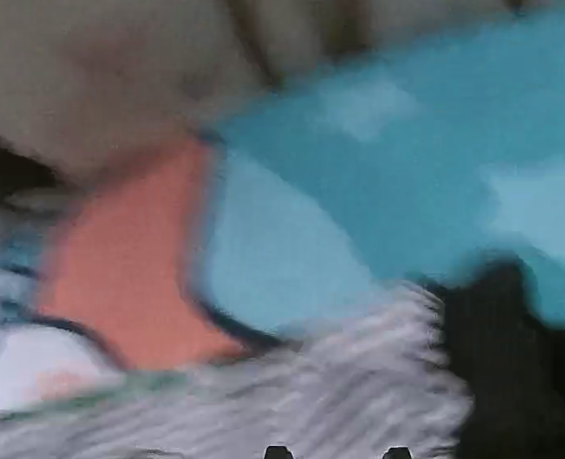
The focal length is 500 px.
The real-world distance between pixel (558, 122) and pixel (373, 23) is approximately 4.8 inches.
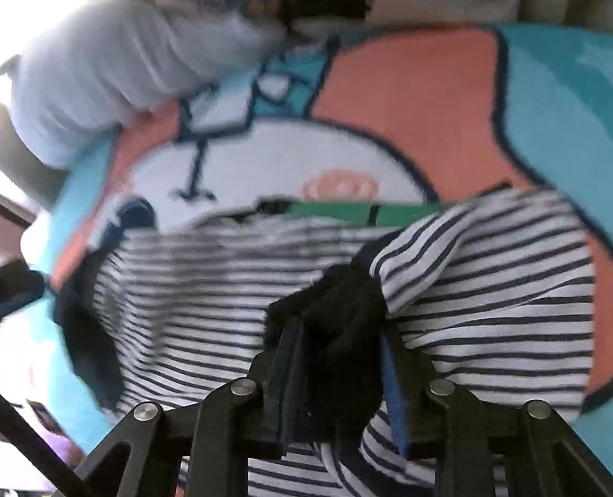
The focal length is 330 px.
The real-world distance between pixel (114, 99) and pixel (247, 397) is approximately 12.6 inches.
